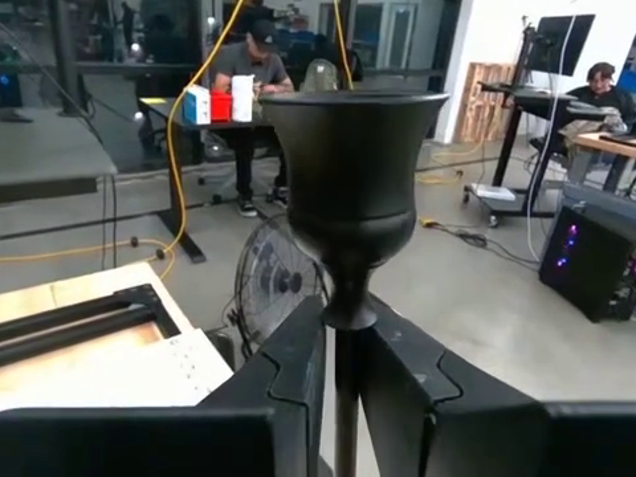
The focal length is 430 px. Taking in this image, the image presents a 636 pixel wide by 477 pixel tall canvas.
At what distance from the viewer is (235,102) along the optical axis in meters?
2.324

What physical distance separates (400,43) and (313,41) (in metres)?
1.354

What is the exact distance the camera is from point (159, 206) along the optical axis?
3.247m

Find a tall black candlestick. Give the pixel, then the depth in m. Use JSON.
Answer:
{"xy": [350, 172], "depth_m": 0.074}

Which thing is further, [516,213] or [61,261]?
[516,213]

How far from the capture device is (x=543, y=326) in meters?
2.240

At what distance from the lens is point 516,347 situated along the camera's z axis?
2.059 m

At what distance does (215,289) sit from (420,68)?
163.76 inches

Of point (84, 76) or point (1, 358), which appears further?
point (84, 76)

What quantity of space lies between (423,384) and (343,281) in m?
0.029

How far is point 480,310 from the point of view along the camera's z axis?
2333mm

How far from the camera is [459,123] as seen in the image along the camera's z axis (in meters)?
5.562

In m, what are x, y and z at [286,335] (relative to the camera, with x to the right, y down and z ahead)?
(-0.006, 0.018, 0.081)

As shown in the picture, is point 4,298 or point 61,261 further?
point 61,261

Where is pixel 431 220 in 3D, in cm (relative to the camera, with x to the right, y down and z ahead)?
(89.3, -14.1, 341.1)

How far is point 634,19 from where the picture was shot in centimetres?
388.1

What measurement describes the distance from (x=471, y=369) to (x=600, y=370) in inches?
92.54

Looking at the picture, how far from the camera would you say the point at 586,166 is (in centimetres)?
264.7
